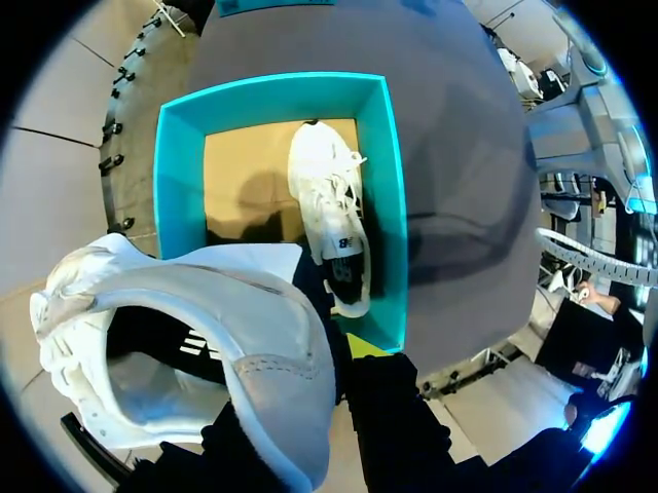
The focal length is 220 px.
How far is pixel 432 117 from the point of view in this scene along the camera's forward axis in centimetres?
36.0

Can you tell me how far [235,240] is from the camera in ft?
1.14

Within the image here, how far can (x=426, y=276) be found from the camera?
411 millimetres

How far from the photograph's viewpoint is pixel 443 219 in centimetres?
39.7

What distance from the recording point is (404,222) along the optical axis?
0.24 m

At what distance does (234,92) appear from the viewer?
0.669 ft

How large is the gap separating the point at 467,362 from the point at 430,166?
1.94 m

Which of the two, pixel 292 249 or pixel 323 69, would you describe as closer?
pixel 292 249

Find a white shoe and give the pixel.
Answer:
(207, 340)

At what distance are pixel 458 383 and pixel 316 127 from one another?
7.158 ft

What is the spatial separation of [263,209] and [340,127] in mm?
197

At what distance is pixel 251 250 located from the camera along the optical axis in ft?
0.38

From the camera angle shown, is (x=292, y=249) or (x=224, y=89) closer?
(x=292, y=249)

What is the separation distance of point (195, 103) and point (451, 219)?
1.628 feet

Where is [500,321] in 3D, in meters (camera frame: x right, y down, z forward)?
(0.522, 0.212, 0.476)

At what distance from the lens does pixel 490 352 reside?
1.48m

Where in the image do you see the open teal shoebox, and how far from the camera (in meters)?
(176, 196), 0.239 meters

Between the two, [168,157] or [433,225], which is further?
[433,225]

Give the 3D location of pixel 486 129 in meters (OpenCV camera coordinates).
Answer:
(0.411, -0.313, 0.379)
